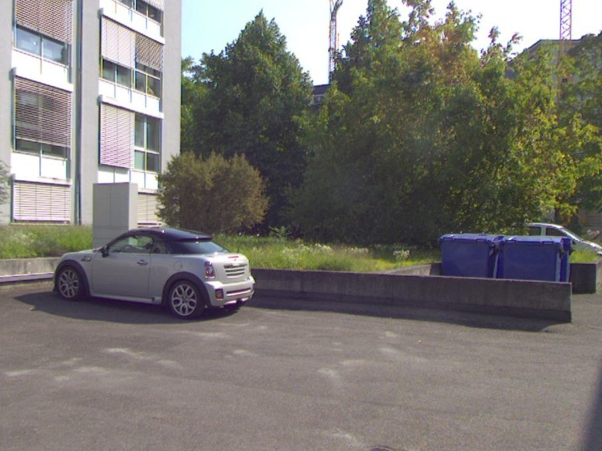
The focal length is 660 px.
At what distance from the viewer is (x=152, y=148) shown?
2680 centimetres

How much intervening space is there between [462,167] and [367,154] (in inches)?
117

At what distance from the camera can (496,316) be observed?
10328mm

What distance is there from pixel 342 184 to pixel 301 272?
8.35 m

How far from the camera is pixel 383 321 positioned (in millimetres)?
10330

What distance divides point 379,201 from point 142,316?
11316mm

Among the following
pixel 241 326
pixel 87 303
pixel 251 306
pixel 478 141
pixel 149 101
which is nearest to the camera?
pixel 241 326

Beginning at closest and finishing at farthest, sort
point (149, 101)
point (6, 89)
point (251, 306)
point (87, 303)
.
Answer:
point (87, 303)
point (251, 306)
point (6, 89)
point (149, 101)

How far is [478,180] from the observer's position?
66.6 ft

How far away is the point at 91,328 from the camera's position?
889 cm

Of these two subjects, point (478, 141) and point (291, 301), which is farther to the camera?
point (478, 141)

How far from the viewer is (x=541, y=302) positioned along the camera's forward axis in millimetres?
10466

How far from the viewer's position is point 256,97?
3673 cm

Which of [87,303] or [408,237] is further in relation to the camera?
[408,237]

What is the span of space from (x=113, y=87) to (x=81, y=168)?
3.83 meters

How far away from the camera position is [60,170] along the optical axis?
70.2 feet

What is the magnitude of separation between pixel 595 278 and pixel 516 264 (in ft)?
10.1

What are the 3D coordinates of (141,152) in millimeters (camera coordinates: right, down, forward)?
(-6454, -2821, 26016)

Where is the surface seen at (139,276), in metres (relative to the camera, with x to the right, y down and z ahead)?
(-2.66, 0.82, 10.65)

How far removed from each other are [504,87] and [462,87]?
1054 mm

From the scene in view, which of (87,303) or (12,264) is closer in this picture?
(87,303)

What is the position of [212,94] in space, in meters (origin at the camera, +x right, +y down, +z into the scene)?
(-5.08, -7.19, 37.21)

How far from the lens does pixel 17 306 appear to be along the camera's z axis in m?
10.1
